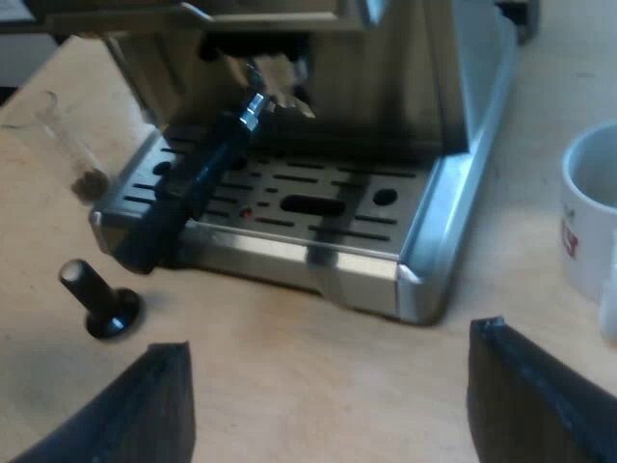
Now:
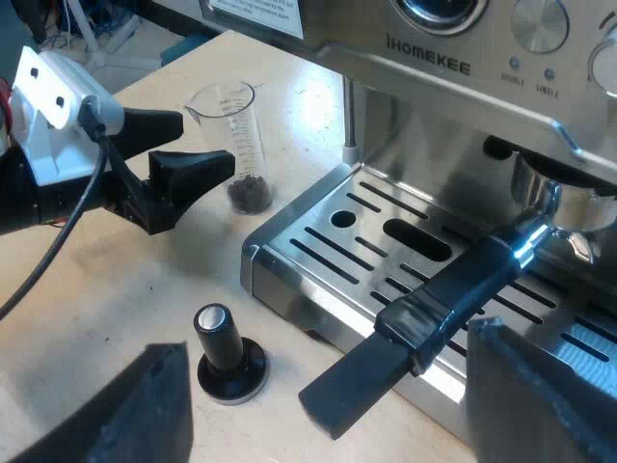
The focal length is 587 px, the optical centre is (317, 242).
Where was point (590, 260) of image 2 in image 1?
[312, 115]
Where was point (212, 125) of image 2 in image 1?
[31, 137]
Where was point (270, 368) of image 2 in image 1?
[145, 303]
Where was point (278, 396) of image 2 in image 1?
[156, 318]
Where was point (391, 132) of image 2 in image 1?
[172, 88]
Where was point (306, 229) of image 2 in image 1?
[134, 185]
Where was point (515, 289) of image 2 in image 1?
[297, 167]
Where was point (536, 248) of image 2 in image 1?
[260, 116]
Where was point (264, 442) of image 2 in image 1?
hidden
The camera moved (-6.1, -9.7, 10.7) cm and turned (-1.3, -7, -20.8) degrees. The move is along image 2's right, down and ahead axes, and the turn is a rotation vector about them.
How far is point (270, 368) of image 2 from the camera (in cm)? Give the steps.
Same point in image 1: (145, 303)
Lens distortion: small
Without the rotation = (145, 303) rotated by (1.3, 7, 20.8) degrees = (212, 238)
Disparity in y = 238 - 368 = -130 px
Pixels from centre = 238 - 242 = -4 px
Depth = (focal length · move down - pixels from centre · move ahead) / disparity = (587 · (-9.7) - (-4) · 10.7) / (-130) = (-5693.9 - (-42.8)) / (-130) = -5651.1 / (-130) = 43.5 cm
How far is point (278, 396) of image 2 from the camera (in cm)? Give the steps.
Same point in image 1: (156, 318)
Lens distortion: small
Without the rotation = (156, 318) rotated by (1.3, 7, 20.8) degrees = (216, 255)
Disparity in y = 255 - 396 = -141 px
Pixels from centre = 255 - 242 = 13 px
Depth = (focal length · move down - pixels from centre · move ahead) / disparity = (587 · (-9.7) - 13 · 10.7) / (-141) = (-5693.9 - 139.1) / (-141) = -5833 / (-141) = 41.4 cm
